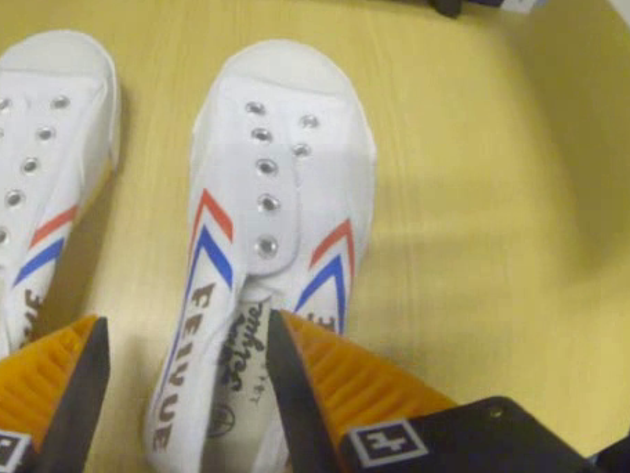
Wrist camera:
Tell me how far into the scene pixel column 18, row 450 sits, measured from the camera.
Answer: 2.6 in
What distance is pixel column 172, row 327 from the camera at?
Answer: 7.4 in
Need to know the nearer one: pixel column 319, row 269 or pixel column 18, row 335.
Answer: pixel column 18, row 335
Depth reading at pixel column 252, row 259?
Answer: 6.4 in
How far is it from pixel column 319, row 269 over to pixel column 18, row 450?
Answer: 5.0 in
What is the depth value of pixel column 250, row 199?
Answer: 6.7 in
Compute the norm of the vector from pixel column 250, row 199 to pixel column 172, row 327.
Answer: 2.9 in
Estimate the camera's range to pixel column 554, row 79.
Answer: 12.4 in
